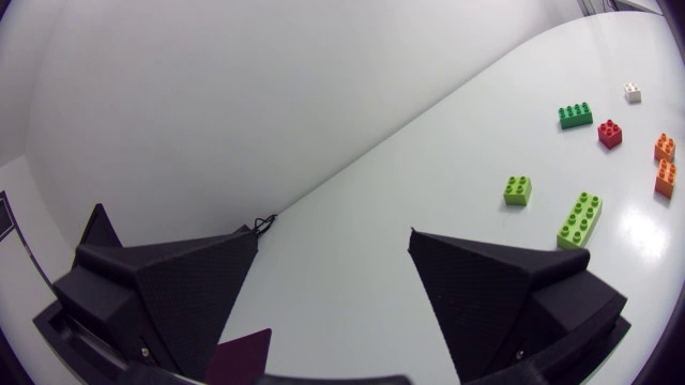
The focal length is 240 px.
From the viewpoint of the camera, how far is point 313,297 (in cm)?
36.3

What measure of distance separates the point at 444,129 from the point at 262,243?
62.1 cm

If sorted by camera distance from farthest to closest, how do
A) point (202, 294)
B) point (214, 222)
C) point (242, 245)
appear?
1. point (214, 222)
2. point (242, 245)
3. point (202, 294)

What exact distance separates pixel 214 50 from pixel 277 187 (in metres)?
0.523

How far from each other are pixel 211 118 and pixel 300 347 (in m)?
0.730

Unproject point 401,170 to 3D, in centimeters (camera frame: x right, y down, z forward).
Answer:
(15.6, -0.7, 52.3)

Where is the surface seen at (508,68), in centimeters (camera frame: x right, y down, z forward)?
(53.2, -31.4, 53.3)

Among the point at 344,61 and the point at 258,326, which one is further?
the point at 344,61

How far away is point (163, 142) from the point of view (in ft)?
2.513

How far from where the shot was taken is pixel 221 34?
2.098ft

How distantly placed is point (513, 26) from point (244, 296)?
1257 mm

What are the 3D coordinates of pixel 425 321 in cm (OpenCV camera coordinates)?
(9.9, 15.5, 20.7)

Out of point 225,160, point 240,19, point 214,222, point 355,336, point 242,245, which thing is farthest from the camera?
point 214,222

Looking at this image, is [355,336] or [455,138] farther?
[455,138]

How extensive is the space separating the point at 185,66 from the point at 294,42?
0.392 meters

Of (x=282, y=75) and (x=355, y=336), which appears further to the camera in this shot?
(x=282, y=75)

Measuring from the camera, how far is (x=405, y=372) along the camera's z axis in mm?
168

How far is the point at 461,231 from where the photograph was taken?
274 mm

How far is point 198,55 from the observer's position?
65.9 centimetres

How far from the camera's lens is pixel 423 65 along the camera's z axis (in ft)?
2.253

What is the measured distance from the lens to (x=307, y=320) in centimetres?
32.2

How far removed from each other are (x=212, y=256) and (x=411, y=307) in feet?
0.799

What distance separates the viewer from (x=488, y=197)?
283 millimetres
